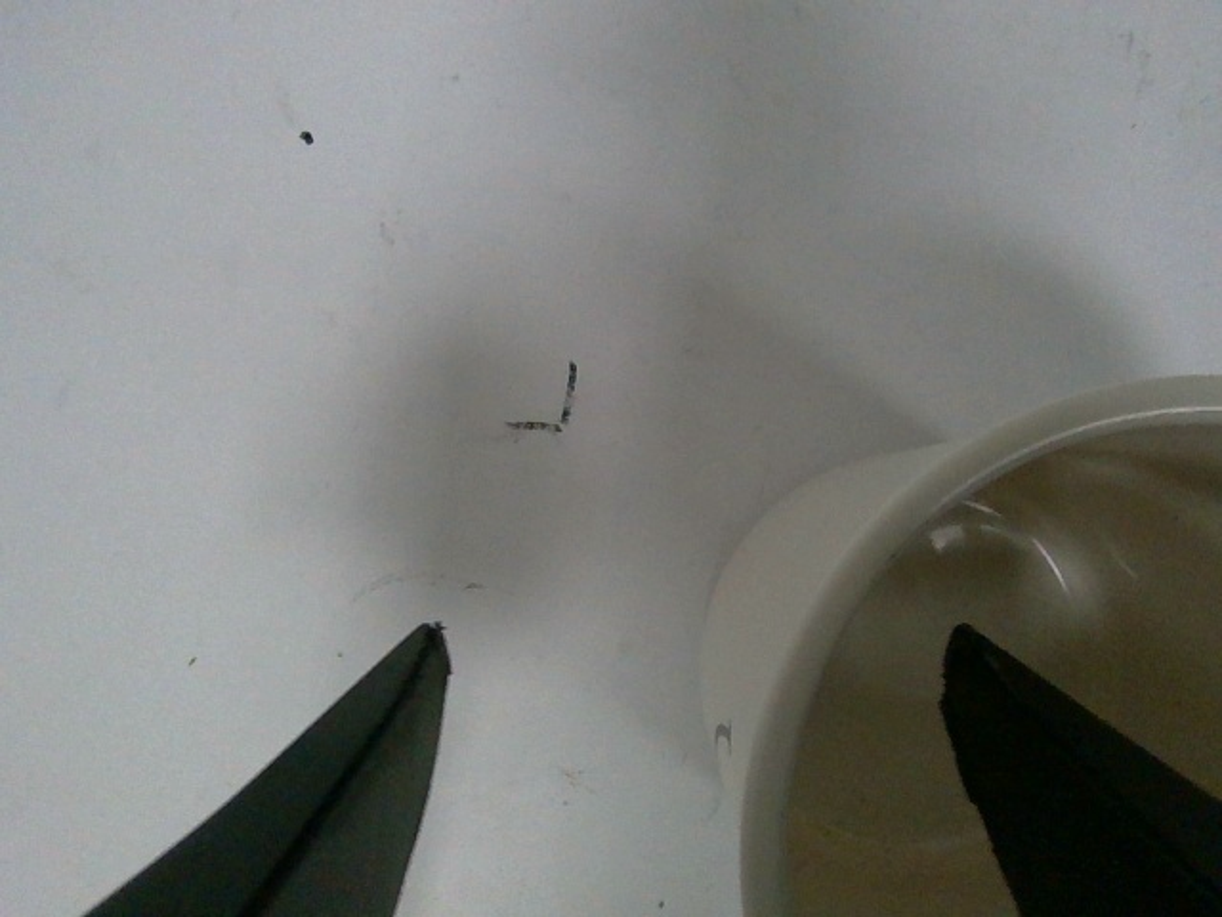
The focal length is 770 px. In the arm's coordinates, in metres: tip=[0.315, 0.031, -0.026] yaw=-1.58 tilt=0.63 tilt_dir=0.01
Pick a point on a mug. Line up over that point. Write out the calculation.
Mug: at (821, 633)
Where the gripper would land: (653, 601)
Offset right in the picture ~ 0.015 m
Offset up in the picture ~ 0.001 m
Picture right, in the arm's axes = (cos(yaw), sin(yaw)) = (cos(-1.58), sin(-1.58)) = (-0.009, -1.000)
Picture up, in the arm's axes = (-sin(yaw), cos(yaw)) = (1.000, -0.009)
Move = offset right * picture right + offset up * picture up = 0.015 * (-0.009, -1.000) + 0.001 * (1.000, -0.009) = (0.001, -0.015) m
Target = tip + move = (0.315, 0.031) + (0.001, -0.015) = (0.316, 0.016) m
Distance to move = sqrt(0.001**2 + (-0.015)**2) = 0.015 m
Already lined up (within 0.02 m)? 0.015 < 0.02, so yes
